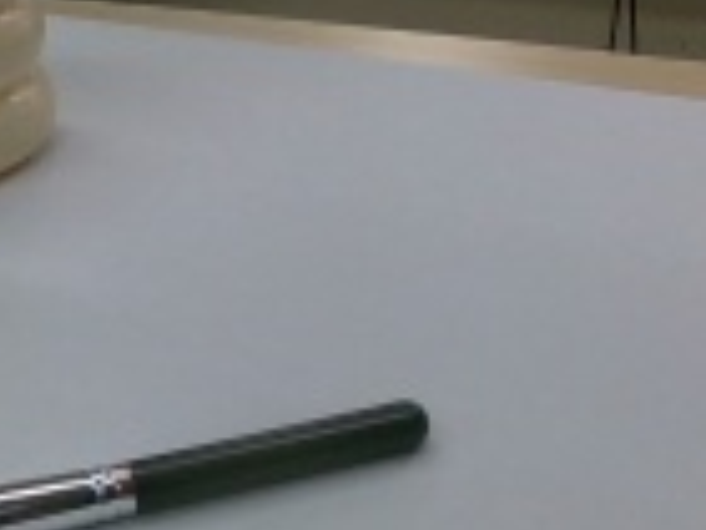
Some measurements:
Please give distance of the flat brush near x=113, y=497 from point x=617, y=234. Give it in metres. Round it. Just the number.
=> 0.19
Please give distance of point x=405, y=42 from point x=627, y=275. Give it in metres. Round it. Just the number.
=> 0.30
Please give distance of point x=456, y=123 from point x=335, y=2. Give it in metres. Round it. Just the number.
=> 1.34
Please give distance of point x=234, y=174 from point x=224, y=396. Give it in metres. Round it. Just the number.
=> 0.14
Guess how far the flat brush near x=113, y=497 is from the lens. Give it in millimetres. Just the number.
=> 245
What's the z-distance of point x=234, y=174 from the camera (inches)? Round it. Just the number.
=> 16
